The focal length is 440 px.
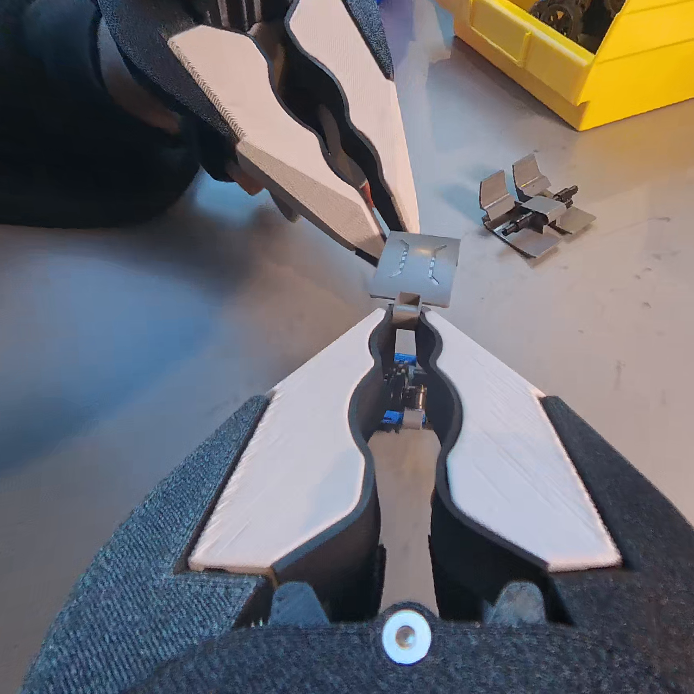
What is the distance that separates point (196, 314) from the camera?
0.782 feet

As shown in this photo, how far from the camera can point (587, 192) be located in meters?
0.27

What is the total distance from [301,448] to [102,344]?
0.607 ft

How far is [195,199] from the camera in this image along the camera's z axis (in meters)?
0.29

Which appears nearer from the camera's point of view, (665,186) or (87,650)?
(87,650)

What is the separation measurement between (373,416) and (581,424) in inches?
1.82

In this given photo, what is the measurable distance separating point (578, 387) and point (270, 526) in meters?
0.17

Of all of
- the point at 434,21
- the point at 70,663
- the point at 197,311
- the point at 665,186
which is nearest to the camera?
the point at 70,663

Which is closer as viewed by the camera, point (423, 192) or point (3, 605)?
point (3, 605)

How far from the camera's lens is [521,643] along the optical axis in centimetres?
4.8

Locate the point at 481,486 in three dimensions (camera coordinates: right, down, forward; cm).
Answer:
(2.4, 2.4, 7.2)

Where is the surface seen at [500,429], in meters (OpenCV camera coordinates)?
(0.031, 0.016, 0.083)

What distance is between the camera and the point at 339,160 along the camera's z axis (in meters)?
0.19

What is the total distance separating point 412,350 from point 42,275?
206 mm

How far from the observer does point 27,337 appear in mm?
241

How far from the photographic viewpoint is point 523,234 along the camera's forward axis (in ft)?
0.81

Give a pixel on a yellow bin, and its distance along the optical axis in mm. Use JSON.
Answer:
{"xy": [681, 58], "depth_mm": 275}

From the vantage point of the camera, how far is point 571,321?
210 millimetres
